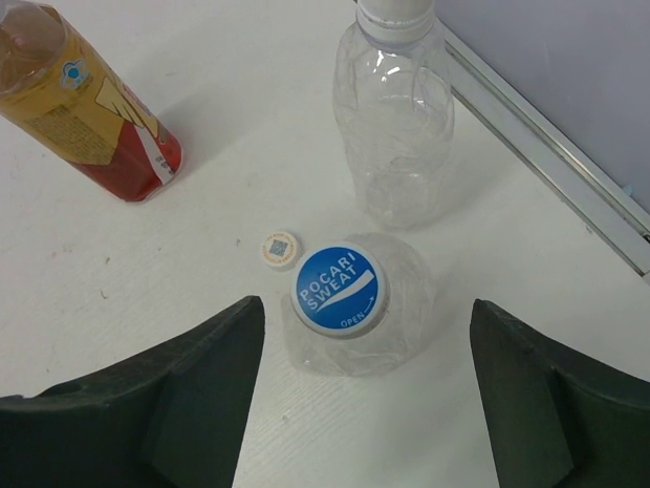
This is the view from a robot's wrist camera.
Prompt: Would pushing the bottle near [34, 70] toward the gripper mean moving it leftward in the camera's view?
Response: no

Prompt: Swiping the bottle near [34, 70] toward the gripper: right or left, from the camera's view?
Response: right

